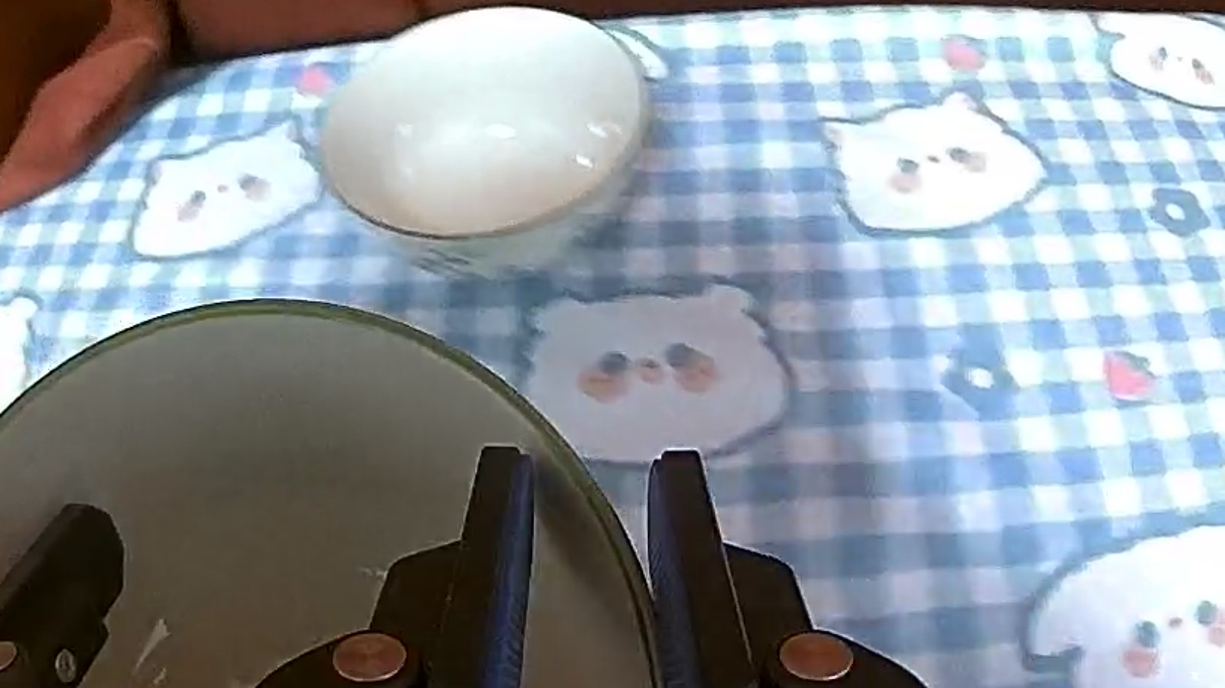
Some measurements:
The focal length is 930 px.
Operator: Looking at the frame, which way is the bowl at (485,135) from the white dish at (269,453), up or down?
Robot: up
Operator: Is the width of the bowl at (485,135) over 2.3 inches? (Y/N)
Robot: Y
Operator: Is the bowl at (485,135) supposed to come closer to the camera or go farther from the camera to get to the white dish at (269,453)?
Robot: closer
